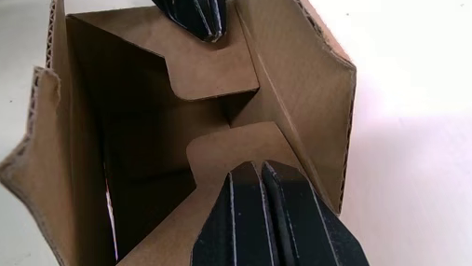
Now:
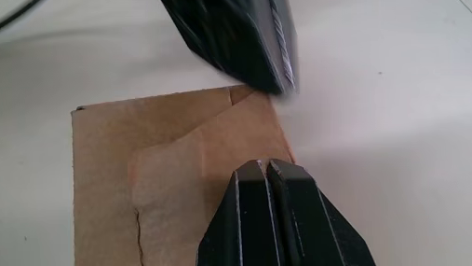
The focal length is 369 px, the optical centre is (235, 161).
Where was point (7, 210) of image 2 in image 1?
[2, 143]
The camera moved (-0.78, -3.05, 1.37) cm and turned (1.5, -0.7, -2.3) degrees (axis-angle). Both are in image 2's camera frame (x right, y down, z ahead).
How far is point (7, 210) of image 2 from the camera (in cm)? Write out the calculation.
Same point in image 1: (2, 143)
Lens distortion: small
Without the rotation = (2, 143) rotated by (-1.5, 0.7, 2.3) degrees = (9, 144)
Disparity in y = 144 - 210 = -66 px
Pixels from centre = 144 - 161 = -17 px
Depth = (focal length * move down - pixels from centre * move ahead) / disparity = (369 * (-3.05) - (-17) * 1.37) / (-66) = (-1125.45 - (-23.29)) / (-66) = -1102.16 / (-66) = 16.7 cm
